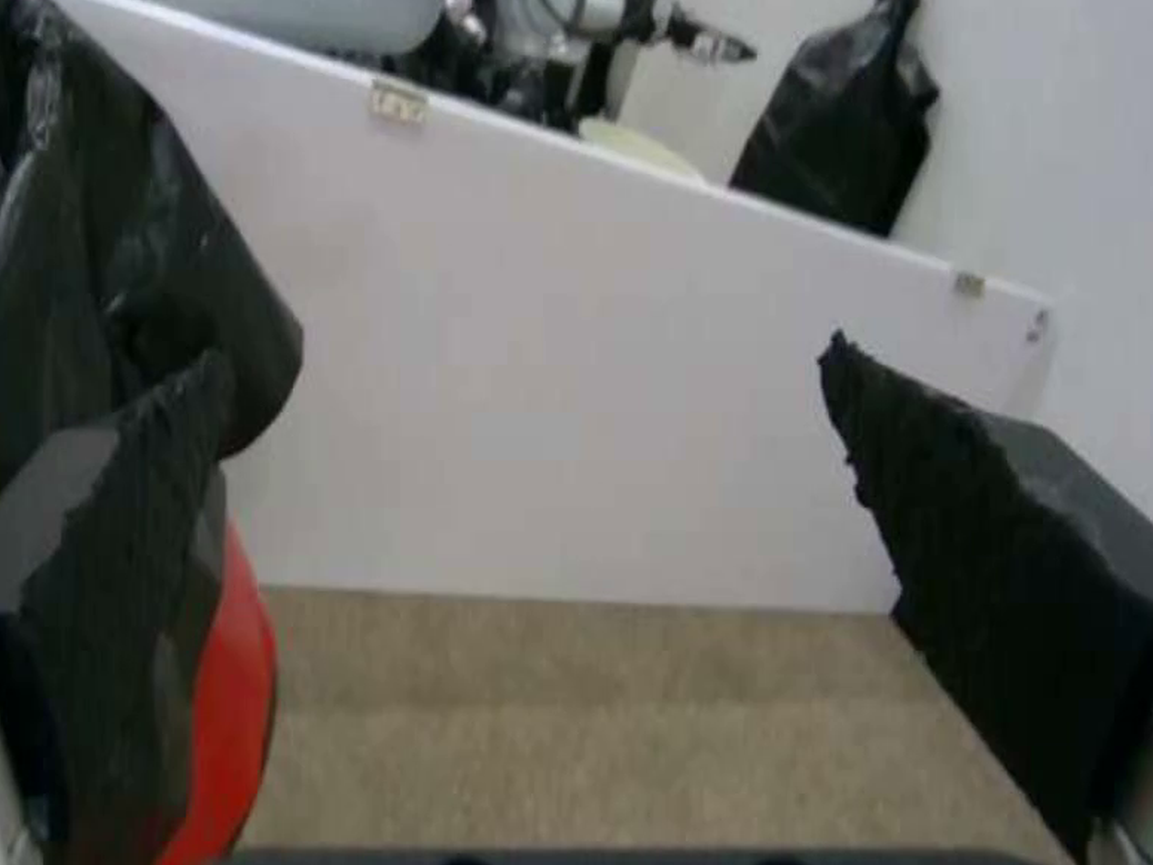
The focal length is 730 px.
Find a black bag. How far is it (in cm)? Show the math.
Location: (836, 148)
Edges: (790, 64), (925, 129)
Span in the image = √((925 − 790)² + (129 − 64)²) = 150 px
Physical span ≈ 24.4 cm
Distance from the camera = focal length × physical span ÷ span in the image = 730 × 24.4 ÷ 150 = 118.7 cm
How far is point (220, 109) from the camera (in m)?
0.532
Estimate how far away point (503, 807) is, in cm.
63.1
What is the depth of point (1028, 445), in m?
0.087
